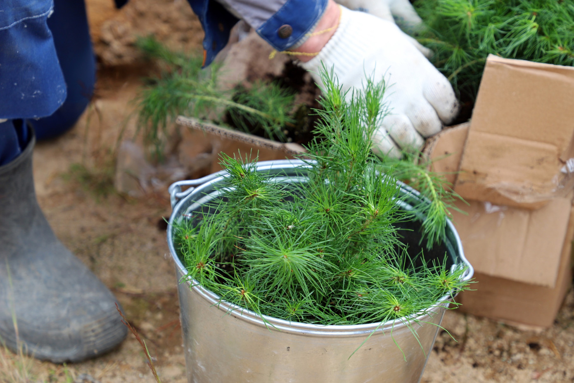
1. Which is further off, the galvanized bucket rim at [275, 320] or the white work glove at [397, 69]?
white work glove
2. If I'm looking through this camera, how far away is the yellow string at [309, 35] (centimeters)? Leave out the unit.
73.7
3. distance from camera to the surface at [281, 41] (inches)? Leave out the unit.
29.2
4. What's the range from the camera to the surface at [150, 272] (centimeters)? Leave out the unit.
95.3
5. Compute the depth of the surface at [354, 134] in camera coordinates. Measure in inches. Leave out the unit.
22.8
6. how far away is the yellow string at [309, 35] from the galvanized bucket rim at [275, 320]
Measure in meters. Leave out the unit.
0.342
